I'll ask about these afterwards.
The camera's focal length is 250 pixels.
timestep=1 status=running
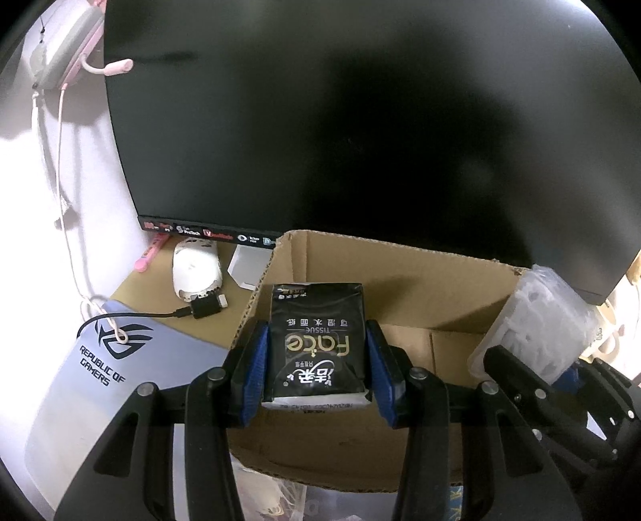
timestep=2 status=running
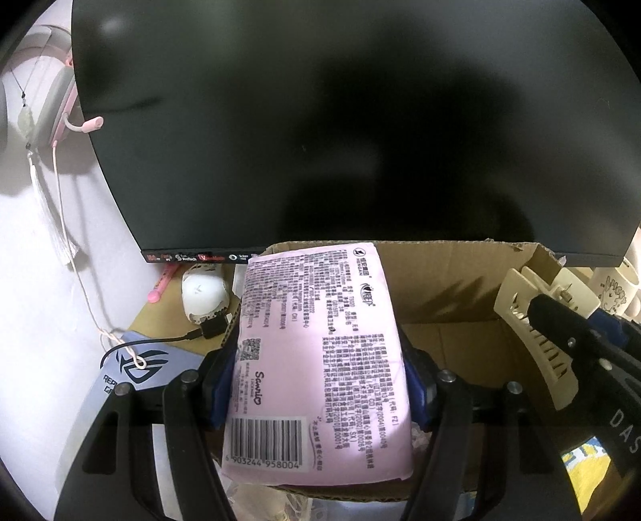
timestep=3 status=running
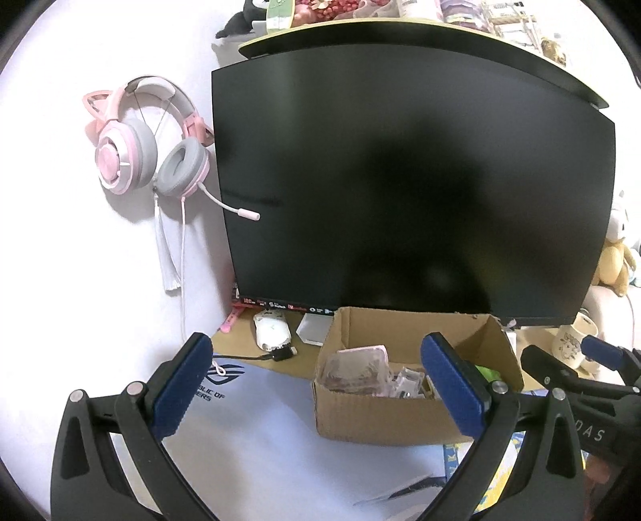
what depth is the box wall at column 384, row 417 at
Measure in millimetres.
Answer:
204 mm
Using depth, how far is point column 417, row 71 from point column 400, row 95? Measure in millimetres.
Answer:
38 mm
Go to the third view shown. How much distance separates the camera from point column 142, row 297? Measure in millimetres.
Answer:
319 mm
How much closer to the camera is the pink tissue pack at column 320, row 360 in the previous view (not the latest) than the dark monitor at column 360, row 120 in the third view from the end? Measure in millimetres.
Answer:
42 mm
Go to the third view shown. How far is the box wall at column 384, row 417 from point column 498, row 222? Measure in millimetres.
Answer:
259 mm
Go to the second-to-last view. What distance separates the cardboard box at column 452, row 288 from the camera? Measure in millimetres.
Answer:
190 mm
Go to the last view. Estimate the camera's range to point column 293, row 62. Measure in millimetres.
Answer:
218 mm
